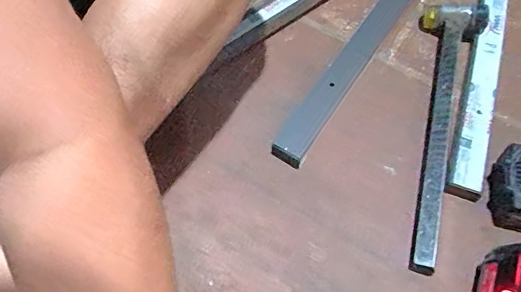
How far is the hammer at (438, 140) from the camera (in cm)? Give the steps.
Edges: (464, 6), (409, 268)
Real span across the view ≈ 30.9 cm
Span in pixels = √((464 - 409)² + (268 - 6)²) = 268 px
Focal length ≈ 480 px
Depth = focal length × real span / span in pixels = 480 × 30.9 / 268 = 55.3 cm
